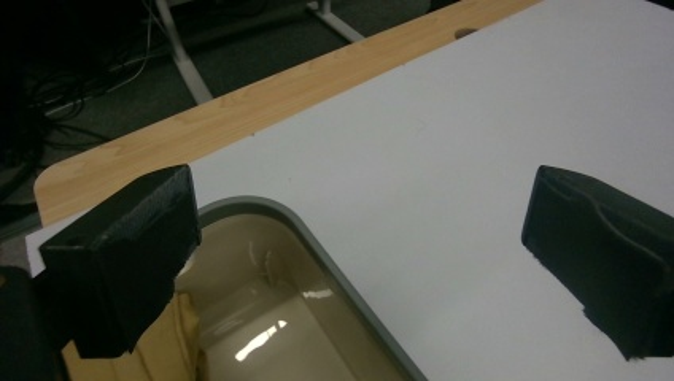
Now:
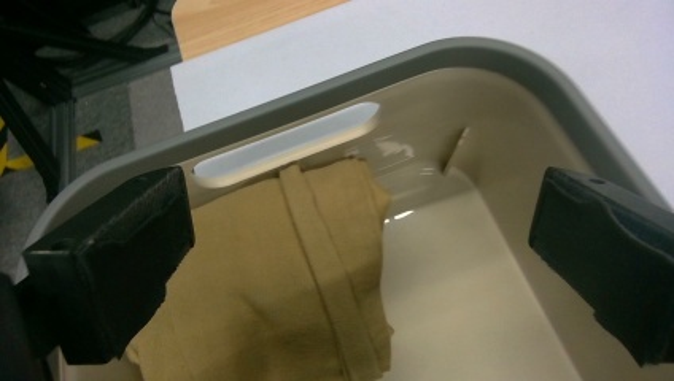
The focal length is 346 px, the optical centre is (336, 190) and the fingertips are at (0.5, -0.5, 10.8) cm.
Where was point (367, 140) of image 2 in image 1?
[187, 277]
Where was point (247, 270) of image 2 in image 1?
out of view
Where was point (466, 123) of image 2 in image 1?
[266, 247]
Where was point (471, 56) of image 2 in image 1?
[246, 207]
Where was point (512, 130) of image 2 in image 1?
[290, 250]
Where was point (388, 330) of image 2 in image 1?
out of view
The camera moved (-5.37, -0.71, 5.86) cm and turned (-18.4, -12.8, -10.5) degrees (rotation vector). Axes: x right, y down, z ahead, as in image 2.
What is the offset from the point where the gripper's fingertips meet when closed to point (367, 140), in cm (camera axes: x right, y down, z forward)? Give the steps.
In image 1: (187, 277)
Lens distortion: small
Without the rotation = (187, 277) rotated by (18.4, 12.8, 10.5) degrees = (271, 143)
Shift in x = 271 - 367 = -96 px
Pixels from centre = 271 - 336 = -65 px
Depth = (focal length · move right - pixels from centre · move ahead) / shift = (346 · (-5.37) - (-65) · 5.86) / (-96) = (-1858.02 - (-380.9)) / (-96) = -1477.12 / (-96) = 15.4 cm
Right of the camera = (x - centre x) · depth / focal length = (367 - 336) · 15.4 / 346 = 1.4 cm
Down from the camera = (y - centre y) · depth / focal length = (140 - 190) · 15.4 / 346 = -2.2 cm
Offset = (right, down, depth) - fingertips = (1.4, -2.2, 15.4) - (0.5, -0.5, 10.8) = (0.9, -1.7, 4.6) cm
Would the fingertips close on that exact spot? no
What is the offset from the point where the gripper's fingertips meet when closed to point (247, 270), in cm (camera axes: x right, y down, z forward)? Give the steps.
In image 1: out of view, so can't triangulate
Estimated depth ≈ 15.7 cm
Right of the camera = (x - centre x) · depth / focal length = (247 - 336) · 15.7 / 346 = -4.0 cm
Down from the camera = (y - centre y) · depth / focal length = (270 - 190) · 15.7 / 346 = 3.6 cm
Offset = (right, down, depth) - fingertips = (-4.0, 3.6, 15.7) - (0.5, -0.5, 10.8) = (-4.5, 4.1, 4.9) cm
Would the fingertips close on that exact spot? no
